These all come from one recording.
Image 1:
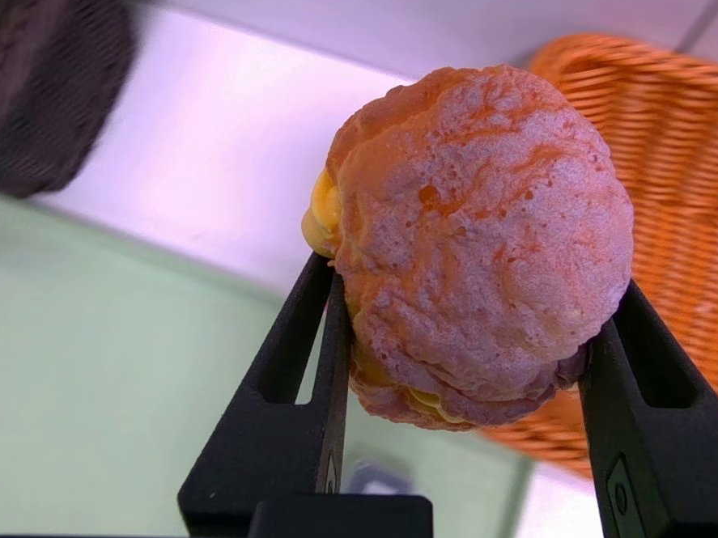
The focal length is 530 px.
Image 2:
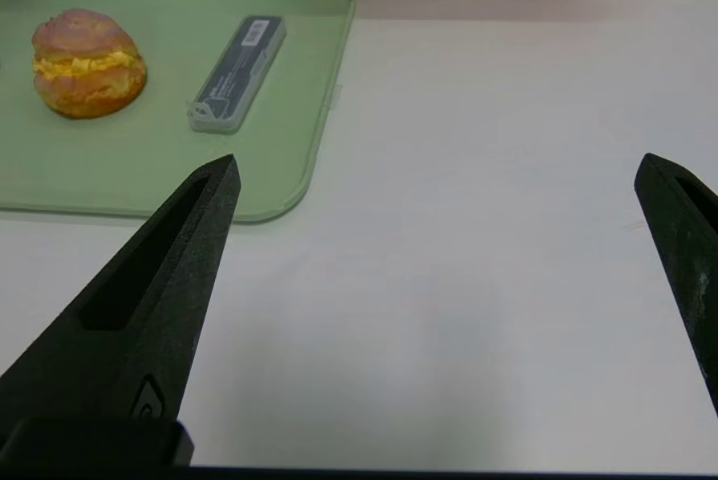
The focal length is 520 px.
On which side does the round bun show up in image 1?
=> right
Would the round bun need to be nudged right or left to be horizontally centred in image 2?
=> right
